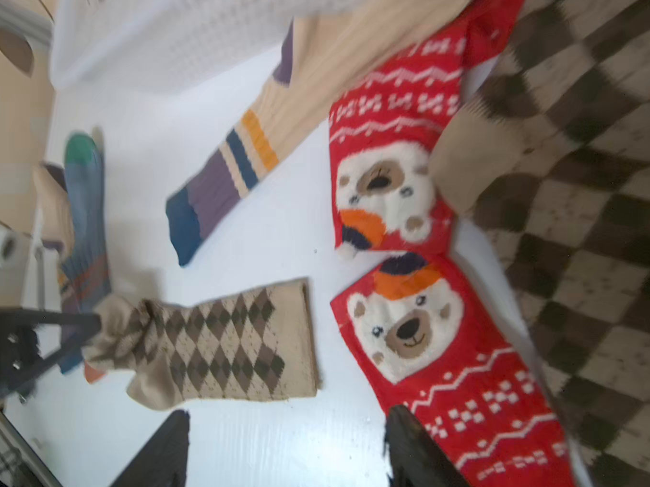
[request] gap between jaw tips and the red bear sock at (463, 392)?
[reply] 11.1 centimeters.
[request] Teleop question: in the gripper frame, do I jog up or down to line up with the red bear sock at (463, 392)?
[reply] Down.
